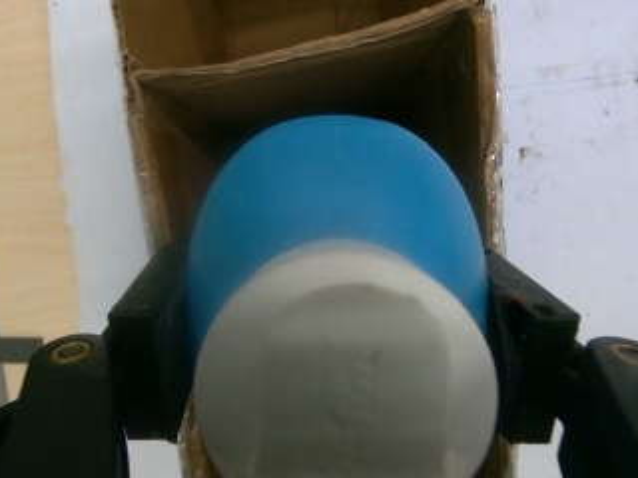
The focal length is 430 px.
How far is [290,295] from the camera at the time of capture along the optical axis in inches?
2.38

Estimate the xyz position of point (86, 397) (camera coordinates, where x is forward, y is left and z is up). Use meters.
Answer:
(0.057, 0.032, -0.022)

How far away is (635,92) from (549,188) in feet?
0.24

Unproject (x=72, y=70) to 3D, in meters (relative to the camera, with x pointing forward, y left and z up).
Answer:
(0.274, 0.165, 0.113)

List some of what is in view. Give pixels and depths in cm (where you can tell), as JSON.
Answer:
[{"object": "blue cardboard box", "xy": [186, 110], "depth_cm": 15.1}, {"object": "blue bottle", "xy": [335, 204]}, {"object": "white cap", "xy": [345, 375], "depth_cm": 6.0}]

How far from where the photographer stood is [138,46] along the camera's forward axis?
123 mm

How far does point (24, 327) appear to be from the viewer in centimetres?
30.9

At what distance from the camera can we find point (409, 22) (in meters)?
0.11

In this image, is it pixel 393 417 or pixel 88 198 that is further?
pixel 88 198

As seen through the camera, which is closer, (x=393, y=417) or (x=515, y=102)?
(x=393, y=417)

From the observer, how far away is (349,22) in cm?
26.6

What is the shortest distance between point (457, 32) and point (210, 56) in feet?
0.45

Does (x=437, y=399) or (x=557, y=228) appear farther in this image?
(x=557, y=228)

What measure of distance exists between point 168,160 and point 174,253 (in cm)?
4.9

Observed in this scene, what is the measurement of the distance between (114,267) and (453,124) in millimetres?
242

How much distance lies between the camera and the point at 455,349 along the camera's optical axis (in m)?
0.06

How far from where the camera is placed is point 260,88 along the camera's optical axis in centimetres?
13.6

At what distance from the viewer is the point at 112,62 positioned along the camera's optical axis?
273mm
